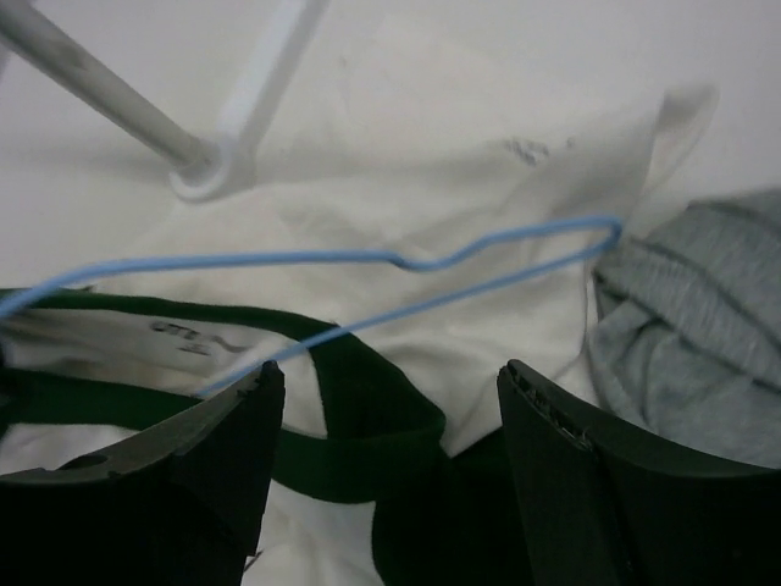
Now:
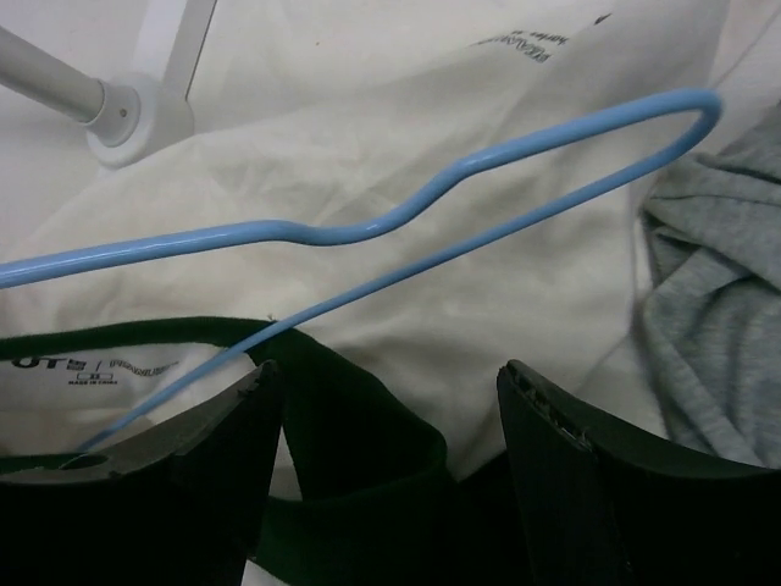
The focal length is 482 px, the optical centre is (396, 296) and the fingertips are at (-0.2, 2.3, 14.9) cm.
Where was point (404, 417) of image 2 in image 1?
[416, 399]
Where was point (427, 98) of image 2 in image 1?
[449, 178]
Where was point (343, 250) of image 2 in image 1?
[378, 281]
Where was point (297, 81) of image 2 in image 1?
[347, 153]
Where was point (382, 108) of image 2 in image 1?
[416, 182]
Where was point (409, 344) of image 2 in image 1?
[421, 352]
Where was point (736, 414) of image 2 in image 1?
[646, 413]
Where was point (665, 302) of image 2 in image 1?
[604, 335]
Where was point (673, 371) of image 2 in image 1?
[606, 381]
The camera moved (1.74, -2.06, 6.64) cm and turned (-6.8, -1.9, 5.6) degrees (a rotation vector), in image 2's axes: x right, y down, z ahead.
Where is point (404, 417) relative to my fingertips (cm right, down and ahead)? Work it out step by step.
In image 1: (416, 399)
Lens distortion: small
Without the rotation = (416, 399) rotated by (6.8, 1.9, -5.6) degrees = (439, 337)
Shift in y = 337 − 417 = -80 px
Pixels from centre = 337 − 296 = 41 px
Depth = (focal length × move down − pixels from centre × move ahead) ÷ shift = (482 × (-2.06) − 41 × 6.64) ÷ (-80) = (-992.92 − 272.24) ÷ (-80) = -1265.16 ÷ (-80) = 15.8 cm
Right of the camera = (x − centre x) × depth ÷ focal length = (404 − 396) × 15.8 ÷ 482 = 0.3 cm
Down from the camera = (y − centre y) × depth ÷ focal length = (417 − 296) × 15.8 ÷ 482 = 4.0 cm
From the fingertips = (right, down, depth) − fingertips = (0.3, 4.0, 15.8) − (-0.2, 2.3, 14.9) = (0.5, 1.7, 0.9) cm
Between the fingers? no
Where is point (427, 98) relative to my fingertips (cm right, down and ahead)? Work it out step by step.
In image 1: (449, 178)
Lens distortion: small
Without the rotation = (449, 178) rotated by (6.8, 1.9, -5.6) degrees = (452, 109)
Shift in x = 452 − 427 = 25 px
Pixels from centre = 452 − 396 = 56 px
Depth = (focal length × move right − pixels from centre × move ahead) ÷ shift = (482 × 1.74 − 56 × 6.64) ÷ 25 = (838.68 − 371.84) ÷ 25 = 466.84 ÷ 25 = 18.7 cm
Right of the camera = (x − centre x) × depth ÷ focal length = (427 − 396) × 18.7 ÷ 482 = 1.2 cm
Down from the camera = (y − centre y) × depth ÷ focal length = (98 − 296) × 18.7 ÷ 482 = -7.7 cm
From the fingertips = (right, down, depth) − fingertips = (1.2, -7.7, 18.7) − (-0.2, 2.3, 14.9) = (1.4, -10.0, 3.8) cm
Between the fingers? no
